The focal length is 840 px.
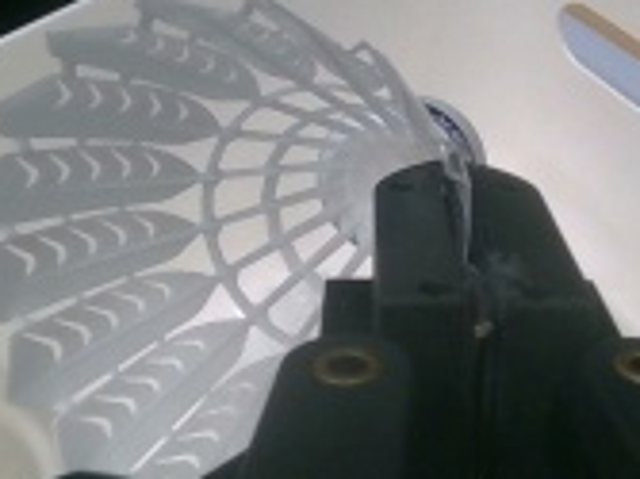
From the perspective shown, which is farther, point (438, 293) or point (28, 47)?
point (28, 47)

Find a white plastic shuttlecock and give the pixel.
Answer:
(170, 250)

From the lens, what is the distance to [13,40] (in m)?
0.229

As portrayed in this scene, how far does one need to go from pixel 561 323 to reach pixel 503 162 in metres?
0.253

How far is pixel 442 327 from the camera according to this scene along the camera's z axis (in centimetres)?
8.0

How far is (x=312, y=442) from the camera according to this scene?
65mm

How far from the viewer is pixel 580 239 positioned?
0.308 meters

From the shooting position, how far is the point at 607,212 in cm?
29.3

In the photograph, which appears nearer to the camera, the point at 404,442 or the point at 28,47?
the point at 404,442

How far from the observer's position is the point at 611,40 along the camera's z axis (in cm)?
42.0

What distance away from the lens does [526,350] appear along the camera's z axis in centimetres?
7.9

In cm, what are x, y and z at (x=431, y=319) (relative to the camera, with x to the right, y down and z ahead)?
(1.1, 0.8, 8.0)

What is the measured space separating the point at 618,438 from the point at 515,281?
0.90 inches

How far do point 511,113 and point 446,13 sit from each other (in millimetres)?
45

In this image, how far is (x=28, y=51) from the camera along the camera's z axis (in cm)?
23.6

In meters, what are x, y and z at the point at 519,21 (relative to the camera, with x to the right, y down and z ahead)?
(0.070, -0.076, 0.284)
